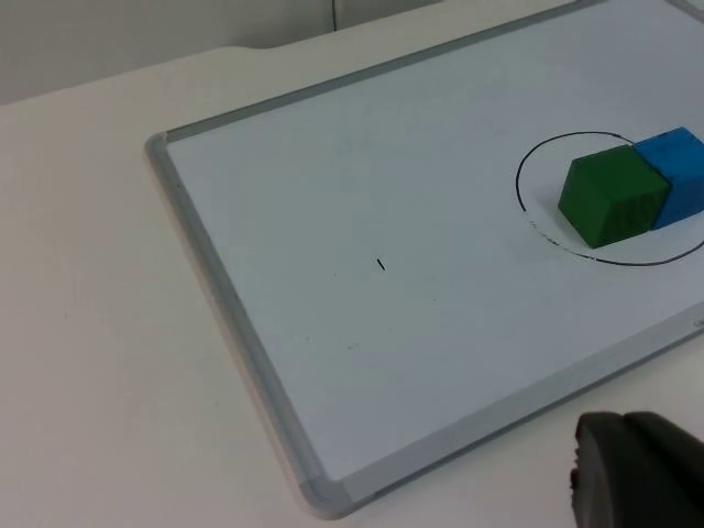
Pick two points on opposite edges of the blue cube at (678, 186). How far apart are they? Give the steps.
Actual size: about 6.7 cm
Edge pixels: (666, 132), (686, 217)
Size in the image = sqrt((686 - 666)^2 + (217 - 132)^2) = 87 px
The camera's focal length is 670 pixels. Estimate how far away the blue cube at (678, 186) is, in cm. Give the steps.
Distance from the camera = focal length * actual size / size in the image = 670 * 6.7 / 87 = 51.6 cm
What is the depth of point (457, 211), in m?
0.543
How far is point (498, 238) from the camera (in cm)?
52.2
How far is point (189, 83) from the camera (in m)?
0.683
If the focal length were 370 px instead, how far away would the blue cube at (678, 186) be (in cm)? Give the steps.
Distance from the camera = focal length * actual size / size in the image = 370 * 6.7 / 87 = 28.5 cm
